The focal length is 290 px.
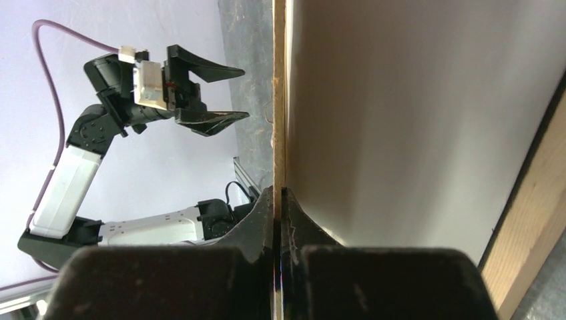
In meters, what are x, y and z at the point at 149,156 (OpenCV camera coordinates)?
(-0.395, -0.014, 0.858)

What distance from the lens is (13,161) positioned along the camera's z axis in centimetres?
73.6

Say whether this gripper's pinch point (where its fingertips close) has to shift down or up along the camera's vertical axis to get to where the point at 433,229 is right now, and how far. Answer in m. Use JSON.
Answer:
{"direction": "down", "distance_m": 0.032}

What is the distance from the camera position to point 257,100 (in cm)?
57.1

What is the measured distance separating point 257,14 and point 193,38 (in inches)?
16.11

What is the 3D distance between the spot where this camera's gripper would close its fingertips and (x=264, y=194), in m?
0.020

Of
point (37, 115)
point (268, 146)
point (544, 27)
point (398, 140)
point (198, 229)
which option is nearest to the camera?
point (544, 27)

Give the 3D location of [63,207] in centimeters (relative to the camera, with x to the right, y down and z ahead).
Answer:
(-37.5, 8.0, 49.2)

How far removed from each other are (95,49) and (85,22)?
0.062 m

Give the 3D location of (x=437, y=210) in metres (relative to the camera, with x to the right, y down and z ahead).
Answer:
(0.109, 0.035, 0.201)

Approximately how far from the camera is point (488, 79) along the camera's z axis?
0.155 m

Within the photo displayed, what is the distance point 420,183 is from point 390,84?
0.078m

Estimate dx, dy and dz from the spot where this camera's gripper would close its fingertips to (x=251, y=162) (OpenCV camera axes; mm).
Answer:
(-74, -14, 577)

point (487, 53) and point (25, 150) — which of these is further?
point (25, 150)

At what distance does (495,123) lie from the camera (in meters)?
0.156

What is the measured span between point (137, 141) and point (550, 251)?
89.0 centimetres

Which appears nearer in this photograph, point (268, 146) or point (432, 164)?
point (432, 164)

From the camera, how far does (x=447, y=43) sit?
17.3cm

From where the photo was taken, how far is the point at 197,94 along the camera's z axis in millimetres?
494

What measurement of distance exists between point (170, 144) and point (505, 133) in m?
0.853

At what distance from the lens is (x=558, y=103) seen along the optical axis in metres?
0.128

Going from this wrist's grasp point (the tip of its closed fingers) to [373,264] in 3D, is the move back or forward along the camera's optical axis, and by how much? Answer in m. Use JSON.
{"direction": "back", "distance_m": 0.117}

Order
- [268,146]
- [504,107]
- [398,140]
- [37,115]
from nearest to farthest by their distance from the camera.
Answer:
[504,107] < [398,140] < [268,146] < [37,115]

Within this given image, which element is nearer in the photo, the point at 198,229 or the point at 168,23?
the point at 198,229

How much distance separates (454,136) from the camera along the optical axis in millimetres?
180

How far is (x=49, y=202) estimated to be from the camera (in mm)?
481

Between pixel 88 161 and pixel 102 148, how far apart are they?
0.103 feet
